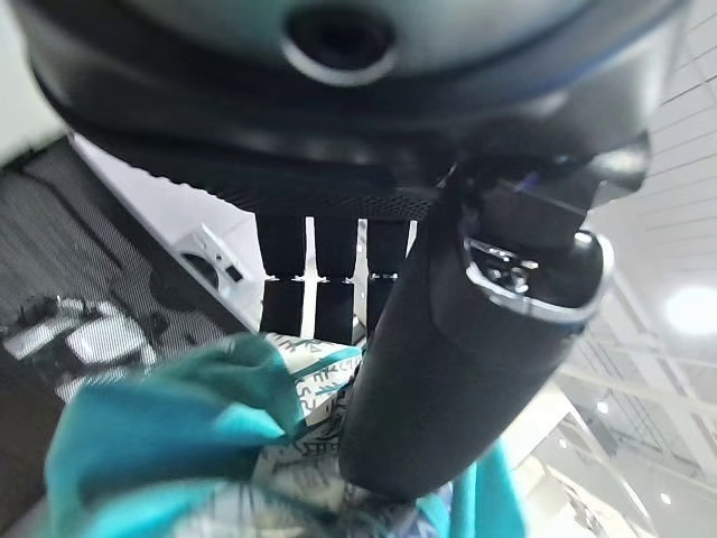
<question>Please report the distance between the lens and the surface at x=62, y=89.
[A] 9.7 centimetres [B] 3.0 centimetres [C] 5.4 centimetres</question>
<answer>C</answer>
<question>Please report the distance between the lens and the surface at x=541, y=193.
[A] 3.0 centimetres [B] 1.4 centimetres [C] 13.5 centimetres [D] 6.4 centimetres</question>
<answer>D</answer>
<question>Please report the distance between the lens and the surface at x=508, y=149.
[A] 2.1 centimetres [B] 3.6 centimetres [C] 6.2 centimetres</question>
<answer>C</answer>
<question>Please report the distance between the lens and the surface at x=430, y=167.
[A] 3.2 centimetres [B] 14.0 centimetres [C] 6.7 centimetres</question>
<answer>C</answer>
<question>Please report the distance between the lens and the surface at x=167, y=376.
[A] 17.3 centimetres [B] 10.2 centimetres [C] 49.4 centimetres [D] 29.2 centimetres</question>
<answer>B</answer>
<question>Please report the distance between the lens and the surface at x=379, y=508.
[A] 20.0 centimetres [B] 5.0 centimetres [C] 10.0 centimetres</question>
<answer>C</answer>
